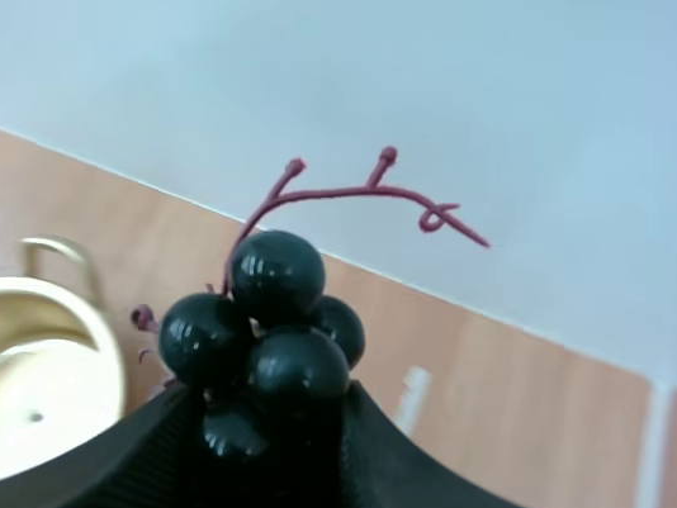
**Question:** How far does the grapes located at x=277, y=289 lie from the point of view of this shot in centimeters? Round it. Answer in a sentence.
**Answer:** I'd say 10 cm.

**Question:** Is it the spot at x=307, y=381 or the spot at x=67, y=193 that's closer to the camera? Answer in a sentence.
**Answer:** The nearer one is the spot at x=307, y=381.

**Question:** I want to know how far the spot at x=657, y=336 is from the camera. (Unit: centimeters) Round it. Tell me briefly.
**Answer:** Estimated at 30 cm.

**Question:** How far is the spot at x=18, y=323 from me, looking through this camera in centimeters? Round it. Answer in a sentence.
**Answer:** The depth is 30 cm.

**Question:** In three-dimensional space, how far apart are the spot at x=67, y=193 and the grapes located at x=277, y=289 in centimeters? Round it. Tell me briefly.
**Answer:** Just about 39 cm.

